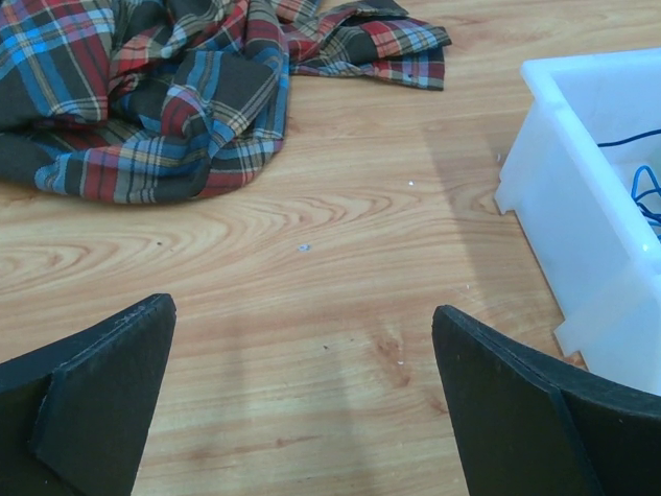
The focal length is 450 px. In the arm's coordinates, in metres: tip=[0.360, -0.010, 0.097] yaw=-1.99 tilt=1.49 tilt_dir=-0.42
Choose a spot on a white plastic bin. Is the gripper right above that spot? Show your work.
White plastic bin: at (609, 96)
Where the gripper would land: (314, 395)
Gap right in the image ≈ 0.158 m
Gap up in the image ≈ 0.136 m
Image right, in the arm's axes = (cos(yaw), sin(yaw)) = (cos(-1.99), sin(-1.99)) = (-0.407, -0.913)
Image up, in the arm's axes = (-sin(yaw), cos(yaw)) = (0.913, -0.407)
Move = gap right × image right + gap up × image up = 0.158 × (-0.407, -0.913) + 0.136 × (0.913, -0.407) = (0.060, -0.200) m
New position = tip + move = (0.360, -0.010) + (0.060, -0.200) = (0.420, -0.210) m
Distance to move = √(0.060² + (-0.200)²) = 0.209 m
Lined up (within 0.02 m)? 0.209 ≥ 0.02, so no
